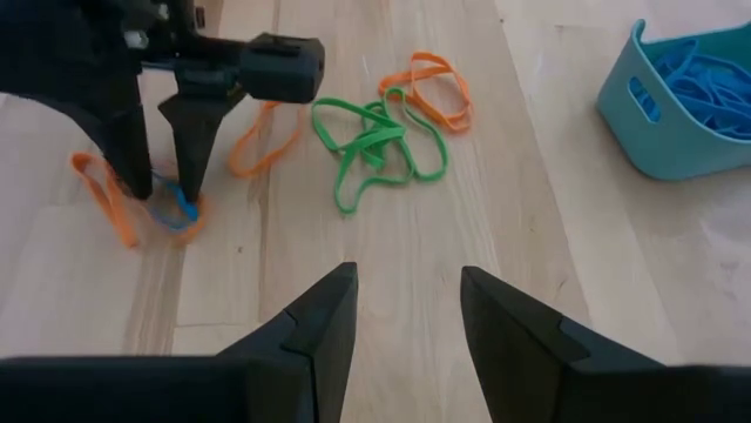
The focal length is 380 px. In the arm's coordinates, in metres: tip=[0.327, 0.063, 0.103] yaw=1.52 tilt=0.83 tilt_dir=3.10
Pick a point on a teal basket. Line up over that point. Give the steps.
Teal basket: at (676, 150)
Spot straight below the gripper: (398, 340)
Gap right in the picture ≈ 0.169 m
Gap up in the picture ≈ 0.103 m
Picture right, in the arm's axes = (cos(yaw), sin(yaw)) = (cos(1.52), sin(1.52)) = (0.051, 0.999)
Picture up, in the arm's axes = (-sin(yaw), cos(yaw)) = (-0.999, 0.051)
Move = gap right * picture right + gap up * picture up = 0.169 * (0.051, 0.999) + 0.103 * (-0.999, 0.051) = (-0.094, 0.174) m
New position = tip + move = (0.327, 0.063) + (-0.094, 0.174) = (0.233, 0.237) m
Distance to move = sqrt((-0.094)^2 + 0.174^2) = 0.198 m
Lined up to begin with (within 0.02 m)? 0.198 >= 0.02, so no
